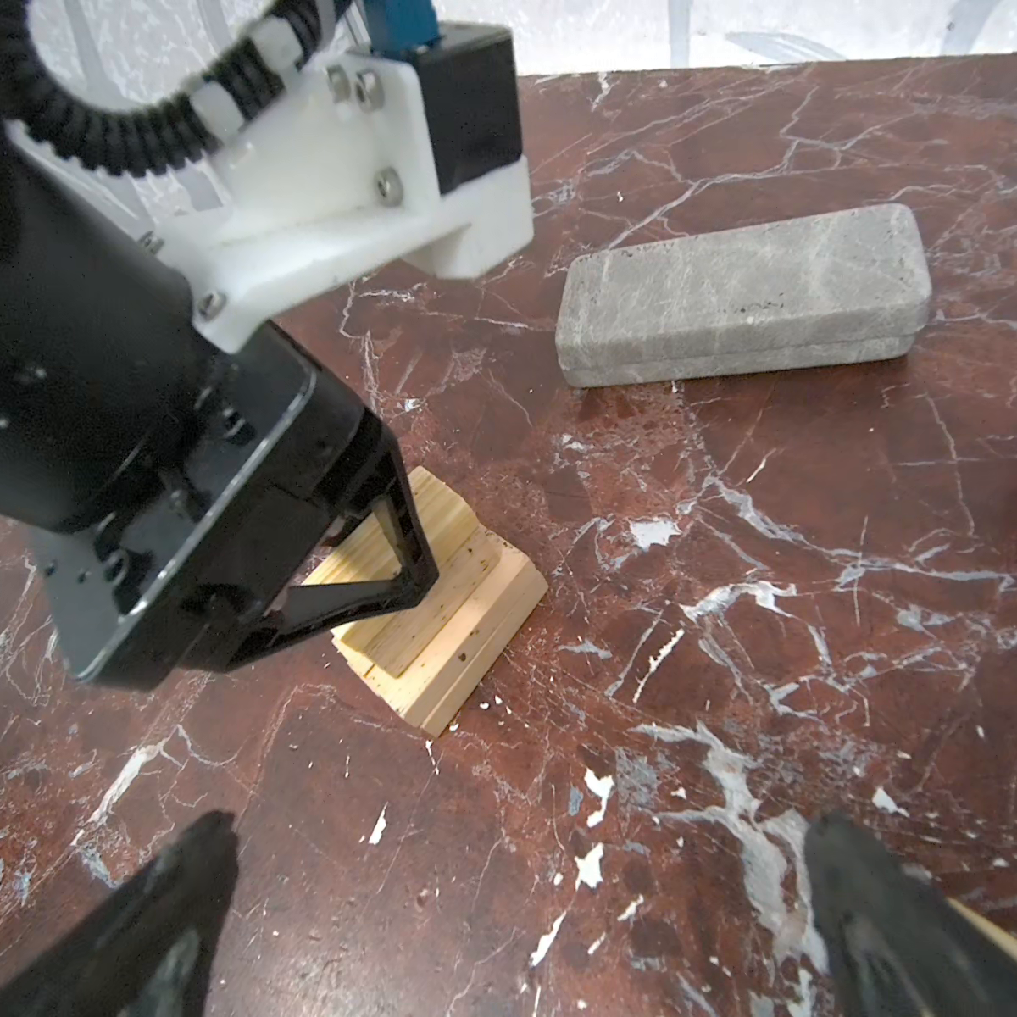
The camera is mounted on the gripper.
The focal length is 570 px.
Question: Jaw opening for the grey slab at (809, 291)? Report lengths in m. No need to be exact.
Answer: 0.07 meters

Question: the depth at the grey slab at (809, 291)? Report lengths in m. No need to be exact.
Answer: 0.25 meters

